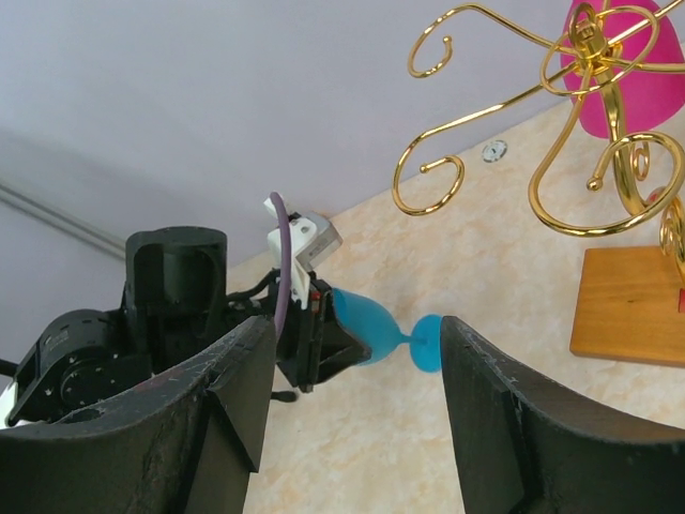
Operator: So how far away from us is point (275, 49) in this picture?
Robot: roughly 0.640 meters
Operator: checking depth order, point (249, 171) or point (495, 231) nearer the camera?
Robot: point (495, 231)
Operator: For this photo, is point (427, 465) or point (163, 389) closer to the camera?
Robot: point (163, 389)
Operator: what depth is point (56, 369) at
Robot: roughly 0.297 meters
